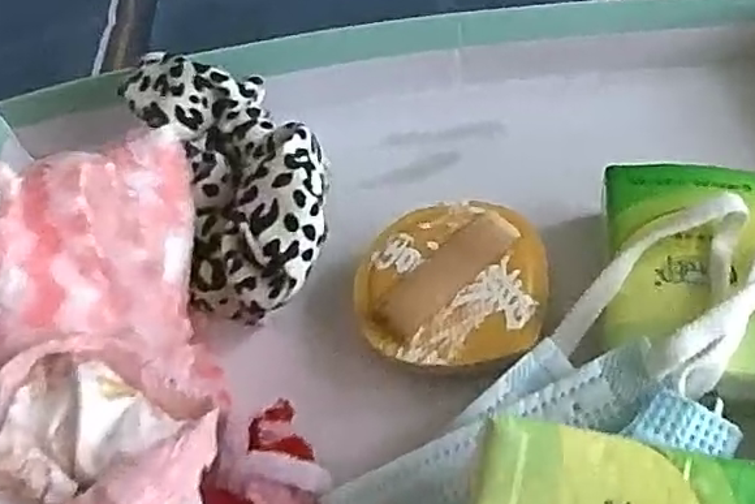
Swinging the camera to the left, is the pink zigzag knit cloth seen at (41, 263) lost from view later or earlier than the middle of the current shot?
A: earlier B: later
B
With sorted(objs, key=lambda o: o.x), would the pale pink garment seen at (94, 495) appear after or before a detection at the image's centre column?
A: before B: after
A
